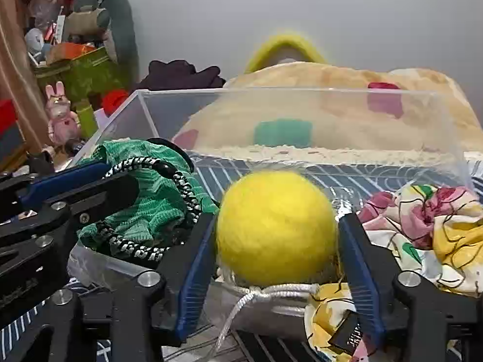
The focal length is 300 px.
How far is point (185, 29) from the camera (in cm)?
153.2
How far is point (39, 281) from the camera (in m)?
0.068
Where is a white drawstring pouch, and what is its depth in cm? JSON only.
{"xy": [255, 293], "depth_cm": 9.9}
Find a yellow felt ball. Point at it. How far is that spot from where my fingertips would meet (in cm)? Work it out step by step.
Where the fingertips would meet: pixel (279, 232), depth ≈ 12.9 cm
Yellow felt ball: pixel (277, 228), depth ≈ 10.0 cm
Ahead = object depth − fingertip depth = 10.0 − 12.9 = -2.9 cm
Right of the fingertips ≈ -0.1 cm
Down from the fingertips ≈ -1.0 cm
Distance = √(ahead² + right² + down²) = √((-2.9)² + (-0.1)² + (-1.0)²) = 3.1 cm
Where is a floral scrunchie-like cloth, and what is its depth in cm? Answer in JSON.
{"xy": [436, 234], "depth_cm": 10.1}
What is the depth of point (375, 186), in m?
0.231
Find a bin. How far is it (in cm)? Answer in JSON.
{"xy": [294, 98], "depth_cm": 22.8}
